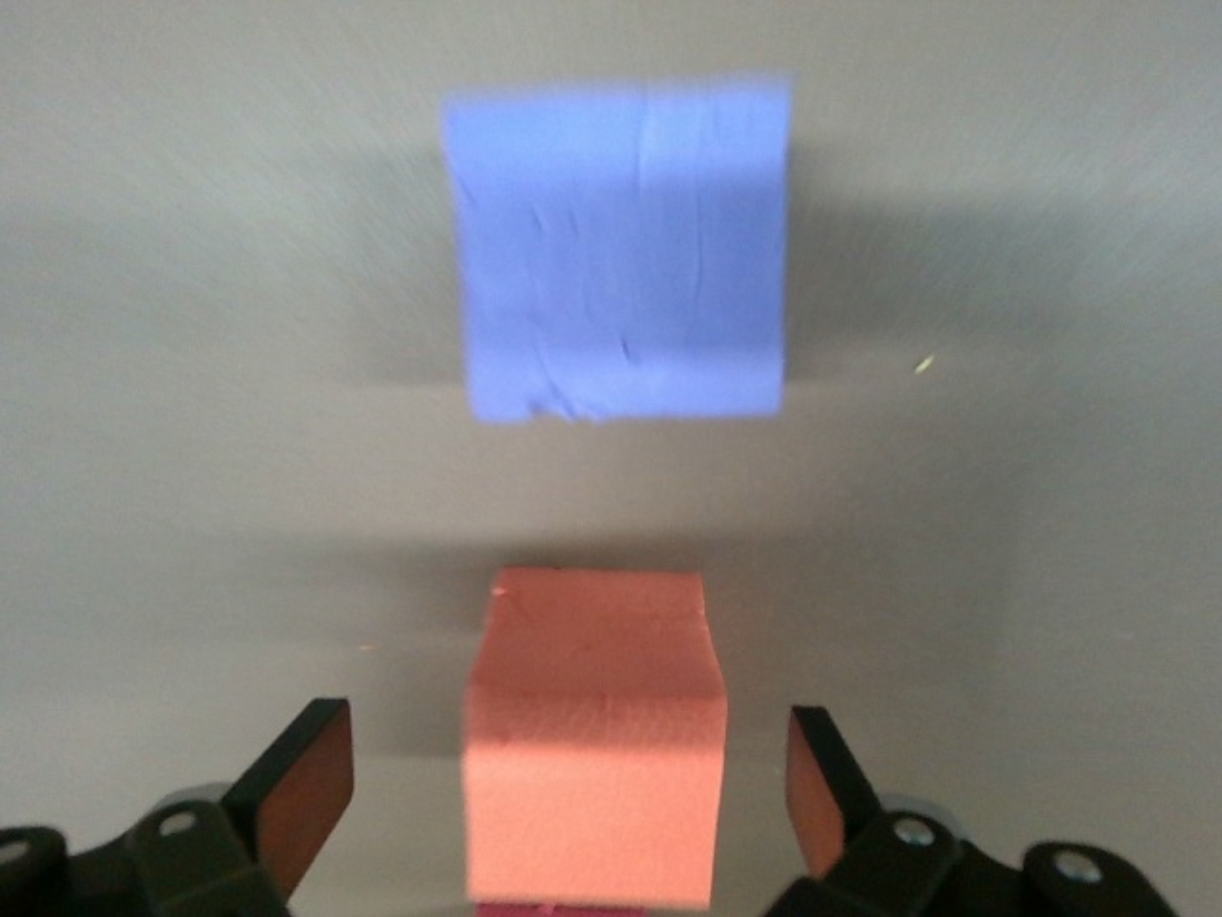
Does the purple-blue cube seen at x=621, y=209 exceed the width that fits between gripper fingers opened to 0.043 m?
yes
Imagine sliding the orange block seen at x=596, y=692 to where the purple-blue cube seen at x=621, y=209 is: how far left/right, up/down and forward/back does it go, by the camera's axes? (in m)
0.005 m right, then 0.097 m up, then 0.032 m back
